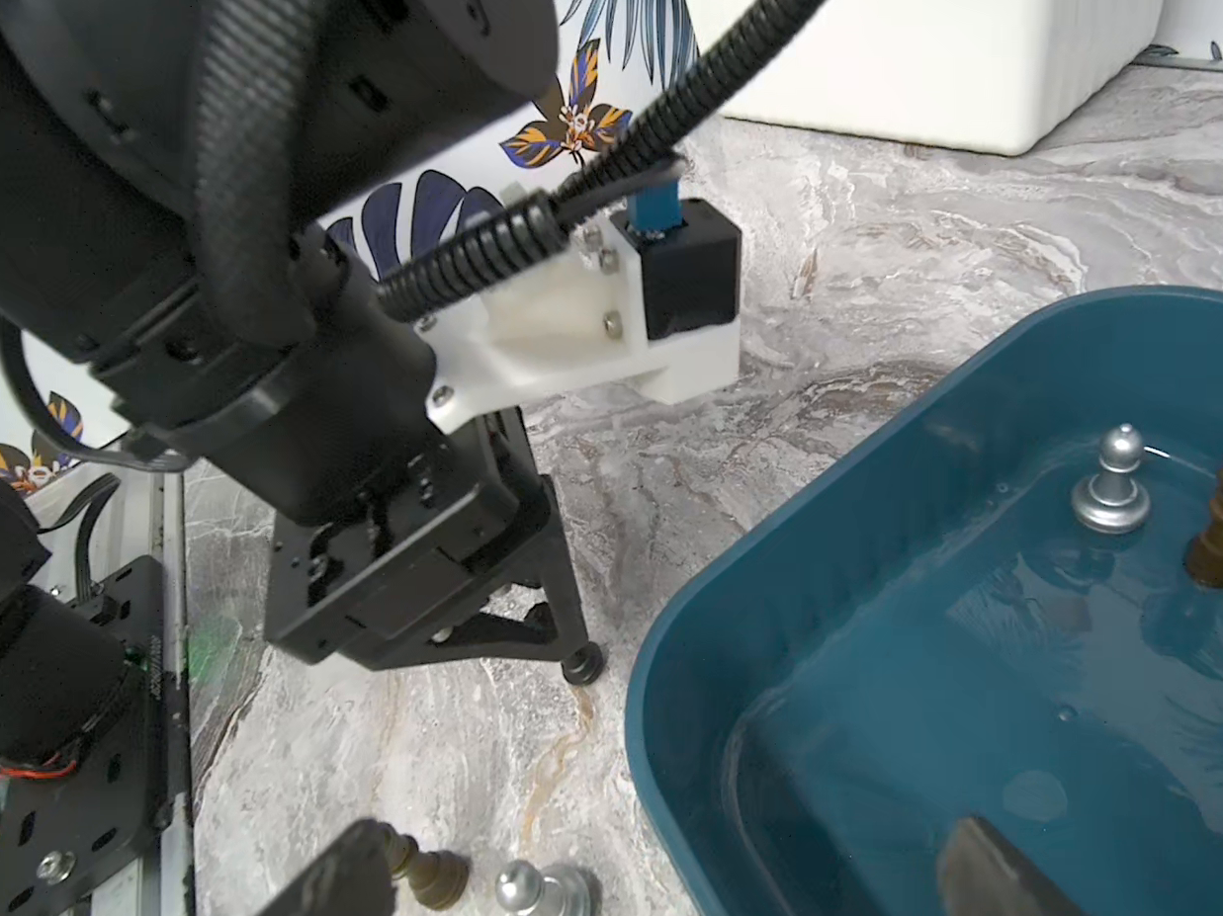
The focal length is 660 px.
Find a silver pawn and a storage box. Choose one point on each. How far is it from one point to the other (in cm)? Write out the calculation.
Silver pawn: pixel (1106, 498), depth ≈ 24.4 cm
Storage box: pixel (994, 8), depth ≈ 39.0 cm
Gap across the image ≈ 26.7 cm
Depth gap = 39.0 - 24.4 = 14.6 cm
Total distance = √(gap across the image² + depth gap²) = √(26.7² + 14.6²) = 30.4 cm
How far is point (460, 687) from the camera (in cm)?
29.0
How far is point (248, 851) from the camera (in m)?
0.266
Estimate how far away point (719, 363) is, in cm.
17.5
